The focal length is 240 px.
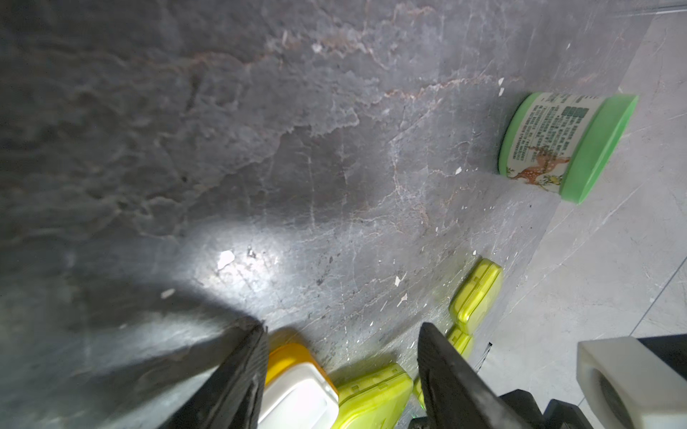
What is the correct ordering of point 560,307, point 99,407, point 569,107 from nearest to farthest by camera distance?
point 99,407 → point 569,107 → point 560,307

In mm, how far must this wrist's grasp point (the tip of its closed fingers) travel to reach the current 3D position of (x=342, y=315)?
31

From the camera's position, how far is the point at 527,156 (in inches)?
6.44

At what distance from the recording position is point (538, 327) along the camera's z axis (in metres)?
0.56

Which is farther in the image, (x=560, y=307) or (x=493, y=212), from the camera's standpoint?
(x=560, y=307)

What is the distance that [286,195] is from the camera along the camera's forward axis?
78 mm

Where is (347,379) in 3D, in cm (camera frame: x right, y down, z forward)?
(0.3, 10.9, 15.9)

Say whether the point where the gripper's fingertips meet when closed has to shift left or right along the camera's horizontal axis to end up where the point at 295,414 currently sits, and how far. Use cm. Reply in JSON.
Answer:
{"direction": "left", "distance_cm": 2.0}

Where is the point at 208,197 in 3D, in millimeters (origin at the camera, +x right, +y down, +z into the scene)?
(-35, -2, 64)

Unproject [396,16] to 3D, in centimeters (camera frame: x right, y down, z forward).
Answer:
(1.8, -5.9, 8.0)

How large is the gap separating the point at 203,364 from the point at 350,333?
0.258ft

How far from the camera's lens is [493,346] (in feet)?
2.08

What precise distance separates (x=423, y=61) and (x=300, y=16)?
2.14 inches

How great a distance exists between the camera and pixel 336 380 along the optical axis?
15.0cm

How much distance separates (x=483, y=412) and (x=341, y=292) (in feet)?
0.23

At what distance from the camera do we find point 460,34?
0.10 metres

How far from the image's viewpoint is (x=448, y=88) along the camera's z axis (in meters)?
0.11

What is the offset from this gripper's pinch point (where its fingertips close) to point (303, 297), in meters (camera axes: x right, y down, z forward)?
(-0.017, -0.014, 0.006)

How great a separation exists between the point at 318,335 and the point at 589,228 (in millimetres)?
627

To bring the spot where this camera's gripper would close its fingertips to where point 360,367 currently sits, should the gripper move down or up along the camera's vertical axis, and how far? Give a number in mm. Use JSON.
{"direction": "down", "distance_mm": 54}

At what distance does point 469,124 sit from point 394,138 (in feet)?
0.21

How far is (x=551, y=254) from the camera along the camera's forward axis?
531mm

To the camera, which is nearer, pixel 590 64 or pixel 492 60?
pixel 492 60

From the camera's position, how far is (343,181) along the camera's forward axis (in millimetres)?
92

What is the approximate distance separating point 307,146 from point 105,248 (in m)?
0.06

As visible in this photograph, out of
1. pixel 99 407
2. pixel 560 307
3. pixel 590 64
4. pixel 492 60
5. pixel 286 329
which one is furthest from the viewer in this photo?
pixel 560 307

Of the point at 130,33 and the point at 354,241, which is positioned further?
the point at 354,241
